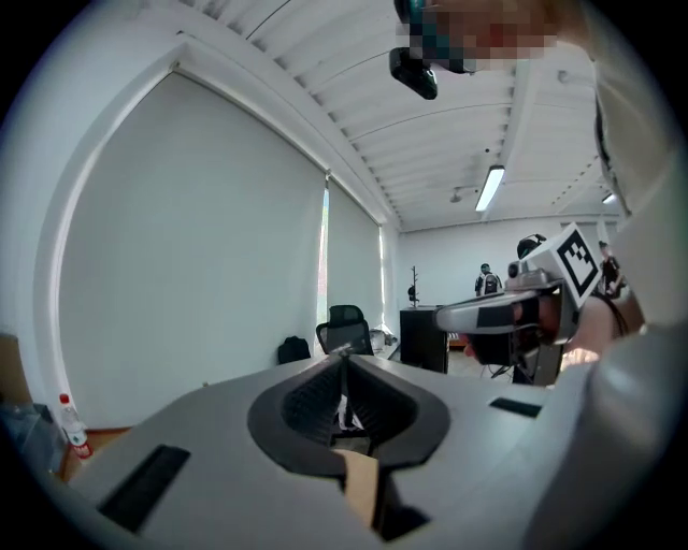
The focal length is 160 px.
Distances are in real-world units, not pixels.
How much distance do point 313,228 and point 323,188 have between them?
1.872 feet

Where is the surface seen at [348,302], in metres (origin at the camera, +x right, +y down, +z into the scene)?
(0.051, 0.348, 2.062)

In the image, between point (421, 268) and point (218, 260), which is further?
point (421, 268)

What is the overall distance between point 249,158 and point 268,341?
1.40m

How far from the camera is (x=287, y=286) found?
129.7cm

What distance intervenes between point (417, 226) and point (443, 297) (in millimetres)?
1889

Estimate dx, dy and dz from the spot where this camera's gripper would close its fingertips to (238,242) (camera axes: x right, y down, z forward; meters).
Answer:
(-0.711, -0.273, 0.837)

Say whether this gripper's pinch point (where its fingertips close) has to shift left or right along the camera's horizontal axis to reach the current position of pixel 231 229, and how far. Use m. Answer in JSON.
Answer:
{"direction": "left", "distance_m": 0.741}

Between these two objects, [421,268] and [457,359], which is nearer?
[457,359]

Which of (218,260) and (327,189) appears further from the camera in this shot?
(327,189)

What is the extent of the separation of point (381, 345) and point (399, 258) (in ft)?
7.29

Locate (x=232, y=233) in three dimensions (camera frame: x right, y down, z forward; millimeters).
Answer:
(-726, -272, 914)

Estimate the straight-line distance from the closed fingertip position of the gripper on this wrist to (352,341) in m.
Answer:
1.35

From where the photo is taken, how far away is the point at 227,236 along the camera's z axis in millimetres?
883

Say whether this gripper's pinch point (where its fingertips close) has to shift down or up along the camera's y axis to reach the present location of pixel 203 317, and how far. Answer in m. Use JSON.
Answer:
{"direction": "down", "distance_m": 0.185}

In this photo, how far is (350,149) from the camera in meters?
1.77

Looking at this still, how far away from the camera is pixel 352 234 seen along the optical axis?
2276 mm

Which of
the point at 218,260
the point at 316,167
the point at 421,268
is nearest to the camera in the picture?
the point at 218,260

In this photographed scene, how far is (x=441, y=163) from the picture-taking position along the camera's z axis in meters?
1.92

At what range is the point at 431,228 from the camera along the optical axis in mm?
3828

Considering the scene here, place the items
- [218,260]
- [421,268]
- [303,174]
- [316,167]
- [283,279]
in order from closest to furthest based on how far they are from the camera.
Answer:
[218,260] → [283,279] → [303,174] → [316,167] → [421,268]

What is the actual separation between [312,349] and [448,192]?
3.42 m

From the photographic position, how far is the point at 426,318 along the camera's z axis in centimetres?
122.4

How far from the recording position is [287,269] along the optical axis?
1307mm

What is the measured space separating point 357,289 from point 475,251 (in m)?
3.21

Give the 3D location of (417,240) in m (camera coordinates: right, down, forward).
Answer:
(1.897, -0.924, 3.971)

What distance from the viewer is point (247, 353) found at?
93.9cm
